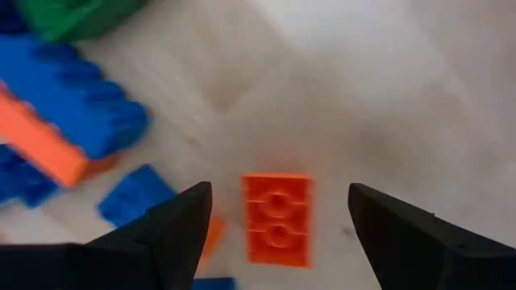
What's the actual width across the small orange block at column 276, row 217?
I'd say 3 cm.
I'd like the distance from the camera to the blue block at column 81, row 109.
The camera is 12 cm from the blue block at column 81, row 109.
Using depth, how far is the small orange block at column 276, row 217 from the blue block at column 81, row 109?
That's roughly 10 cm.
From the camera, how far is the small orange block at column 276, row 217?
That's 12 cm.
